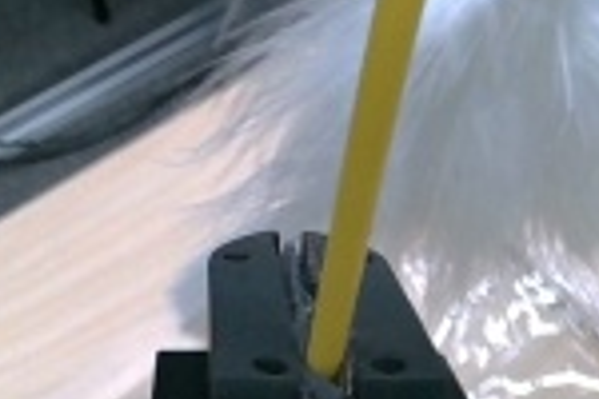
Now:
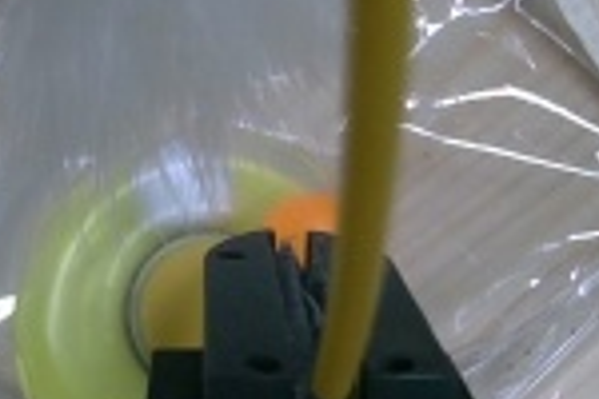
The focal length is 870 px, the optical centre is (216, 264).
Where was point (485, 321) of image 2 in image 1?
out of view
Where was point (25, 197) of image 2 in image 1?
out of view
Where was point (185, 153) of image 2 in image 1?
out of view
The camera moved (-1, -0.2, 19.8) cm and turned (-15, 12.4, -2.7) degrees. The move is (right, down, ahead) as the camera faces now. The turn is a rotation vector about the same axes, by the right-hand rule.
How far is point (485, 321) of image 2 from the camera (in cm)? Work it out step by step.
Same point in image 1: out of view, so can't triangulate
Depth ≈ 25.5 cm
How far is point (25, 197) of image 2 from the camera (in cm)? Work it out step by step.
Same point in image 1: out of view, so can't triangulate
Depth ≈ 25.0 cm
